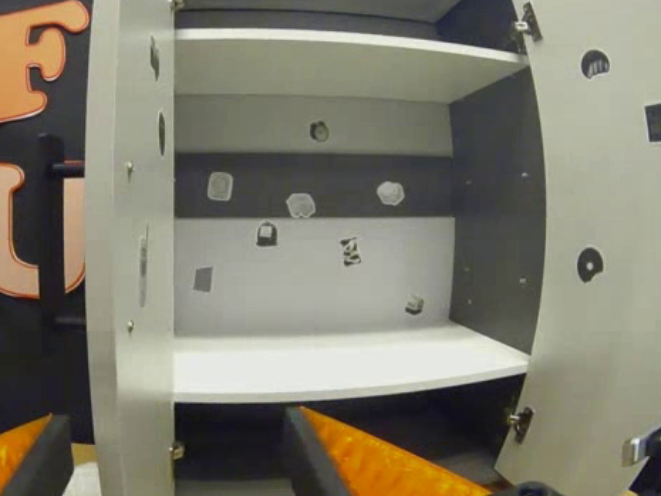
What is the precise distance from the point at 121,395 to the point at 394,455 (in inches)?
6.32

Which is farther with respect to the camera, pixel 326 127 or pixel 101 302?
pixel 326 127

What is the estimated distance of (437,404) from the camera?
0.806 metres

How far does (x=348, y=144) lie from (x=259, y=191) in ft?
0.564

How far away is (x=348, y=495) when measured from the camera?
0.104 meters

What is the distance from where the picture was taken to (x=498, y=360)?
1.884ft

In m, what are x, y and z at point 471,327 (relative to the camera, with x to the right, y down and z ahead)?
(0.241, 0.148, 0.726)

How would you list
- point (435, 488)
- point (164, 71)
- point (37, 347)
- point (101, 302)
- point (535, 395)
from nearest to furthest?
1. point (435, 488)
2. point (101, 302)
3. point (164, 71)
4. point (535, 395)
5. point (37, 347)

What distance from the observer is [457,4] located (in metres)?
0.677

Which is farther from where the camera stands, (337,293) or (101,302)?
(337,293)

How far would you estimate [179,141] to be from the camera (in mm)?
644

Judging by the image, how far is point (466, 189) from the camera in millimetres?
745

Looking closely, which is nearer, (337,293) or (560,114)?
(560,114)

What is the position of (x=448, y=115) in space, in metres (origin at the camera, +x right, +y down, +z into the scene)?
(0.225, -0.256, 0.773)

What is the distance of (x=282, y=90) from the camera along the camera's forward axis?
2.193 feet

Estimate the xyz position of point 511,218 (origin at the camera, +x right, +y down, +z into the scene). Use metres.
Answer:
(0.270, -0.042, 0.634)

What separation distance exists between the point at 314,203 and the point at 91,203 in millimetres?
526

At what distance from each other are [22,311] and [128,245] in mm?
709

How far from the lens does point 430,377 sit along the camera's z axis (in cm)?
53.5

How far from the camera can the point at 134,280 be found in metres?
0.251

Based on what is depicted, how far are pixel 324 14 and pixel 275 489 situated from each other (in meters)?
0.863

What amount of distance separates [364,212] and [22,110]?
0.703m

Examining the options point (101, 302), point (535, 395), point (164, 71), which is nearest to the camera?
point (101, 302)
